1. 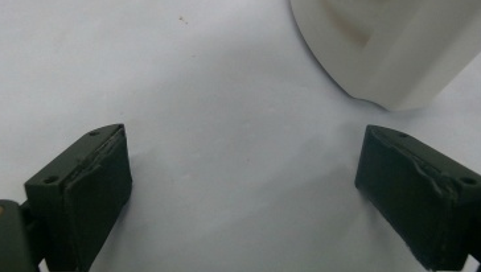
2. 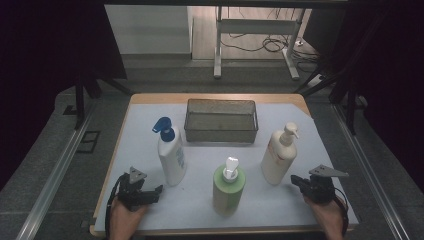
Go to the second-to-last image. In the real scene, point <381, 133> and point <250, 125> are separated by 0.047 metres, point to point.
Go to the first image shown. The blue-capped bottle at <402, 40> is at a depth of 0.094 metres.
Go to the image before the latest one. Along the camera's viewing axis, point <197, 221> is 0.098 metres out.
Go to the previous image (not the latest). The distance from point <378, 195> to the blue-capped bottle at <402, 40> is 0.050 metres.
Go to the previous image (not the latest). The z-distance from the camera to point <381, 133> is 0.088 metres.
